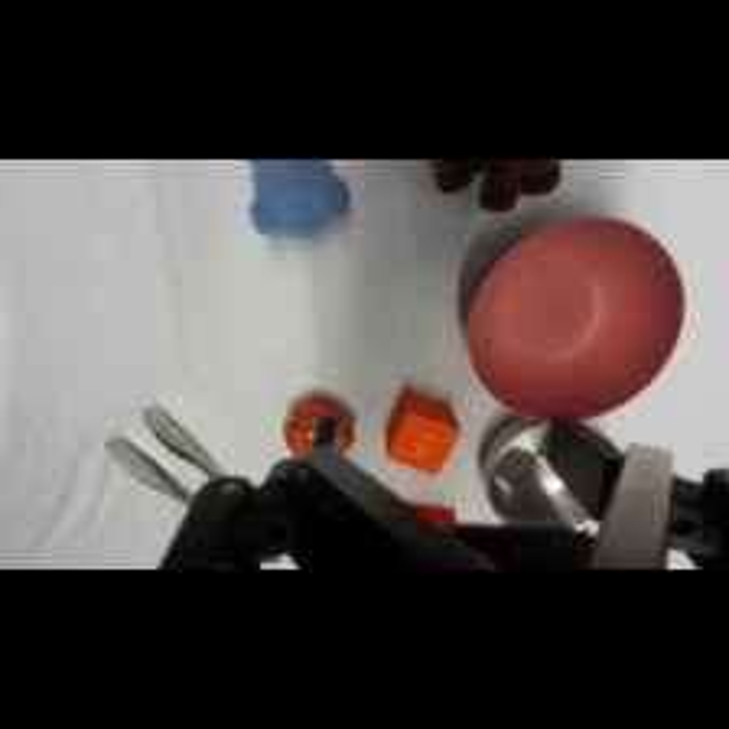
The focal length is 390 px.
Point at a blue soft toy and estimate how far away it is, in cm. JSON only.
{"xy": [294, 200], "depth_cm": 29.6}
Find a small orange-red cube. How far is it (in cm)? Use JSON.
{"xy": [424, 434], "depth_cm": 38.1}
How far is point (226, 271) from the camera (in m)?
0.379
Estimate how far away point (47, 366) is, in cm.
41.6
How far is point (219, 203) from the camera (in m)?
0.358
